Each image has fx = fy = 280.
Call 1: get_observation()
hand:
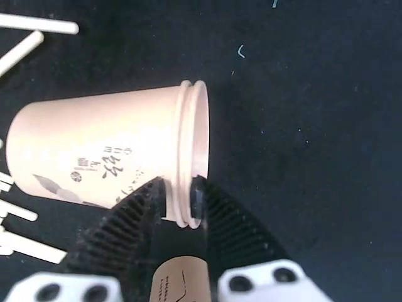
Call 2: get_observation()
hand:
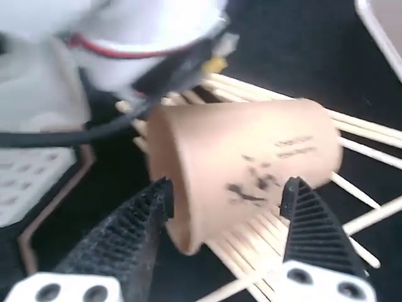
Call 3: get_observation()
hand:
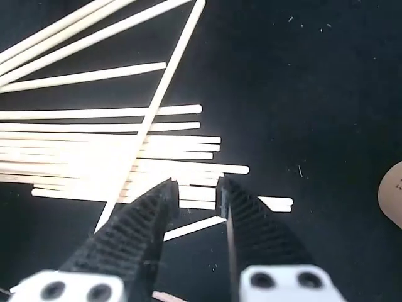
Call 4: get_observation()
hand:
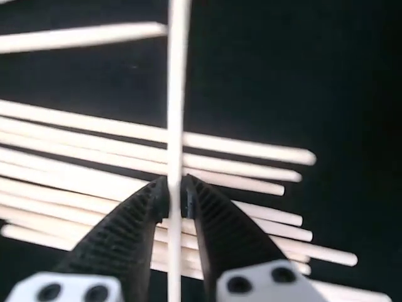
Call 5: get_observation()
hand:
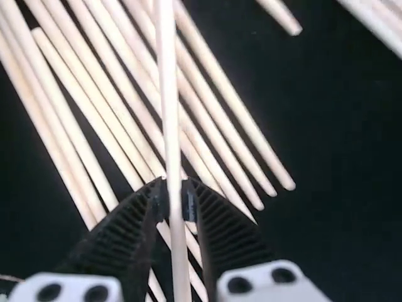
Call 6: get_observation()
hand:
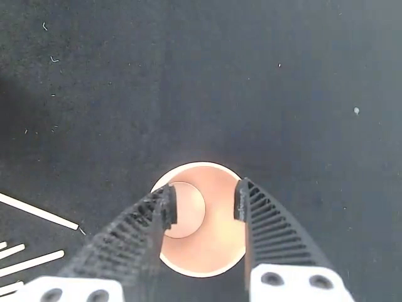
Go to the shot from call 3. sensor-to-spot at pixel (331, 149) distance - 0.21m
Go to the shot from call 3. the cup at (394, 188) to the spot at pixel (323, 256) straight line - 0.07m
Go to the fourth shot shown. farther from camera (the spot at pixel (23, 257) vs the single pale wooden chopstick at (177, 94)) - the spot at pixel (23, 257)
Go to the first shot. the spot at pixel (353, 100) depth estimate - 0.20m
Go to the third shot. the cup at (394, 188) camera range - 0.20m
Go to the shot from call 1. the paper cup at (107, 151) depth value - 0.13m
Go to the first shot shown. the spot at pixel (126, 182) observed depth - 0.14m
